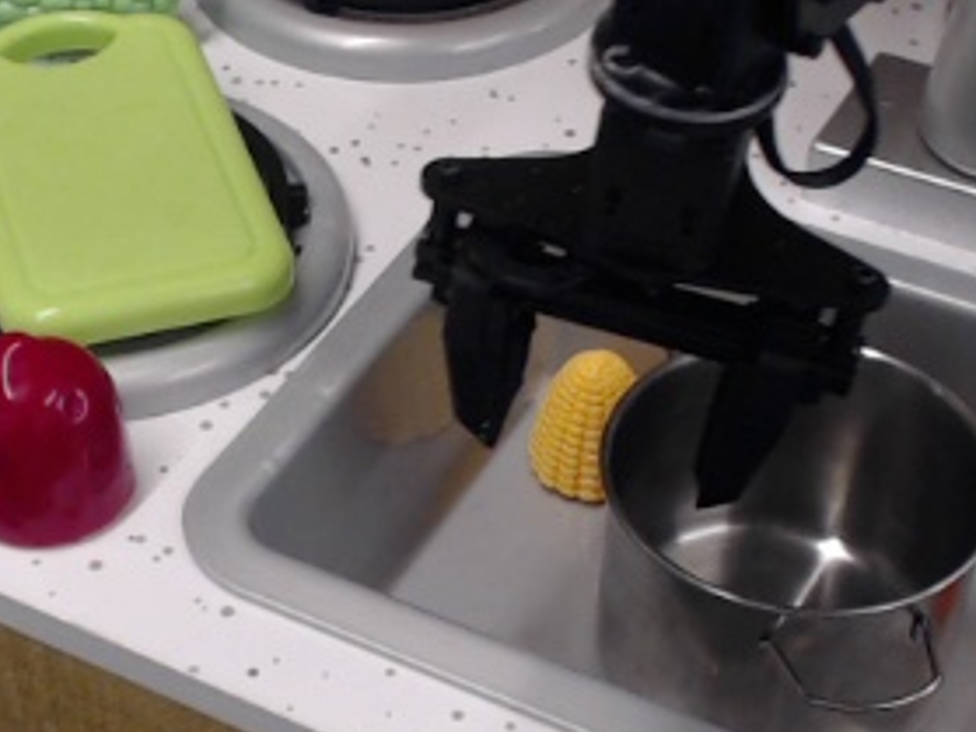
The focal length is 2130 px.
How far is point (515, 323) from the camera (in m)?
0.486
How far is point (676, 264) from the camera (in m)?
0.452
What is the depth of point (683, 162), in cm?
43.3
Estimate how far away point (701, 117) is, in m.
0.415
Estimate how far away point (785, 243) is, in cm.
46.3
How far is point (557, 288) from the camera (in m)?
0.475
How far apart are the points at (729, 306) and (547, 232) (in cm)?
4.7
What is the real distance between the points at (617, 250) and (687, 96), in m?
0.045
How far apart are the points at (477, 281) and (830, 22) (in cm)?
9.7
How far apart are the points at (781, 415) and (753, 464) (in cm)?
1.8
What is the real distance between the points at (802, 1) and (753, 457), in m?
0.117
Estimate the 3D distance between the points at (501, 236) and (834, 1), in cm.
9.4
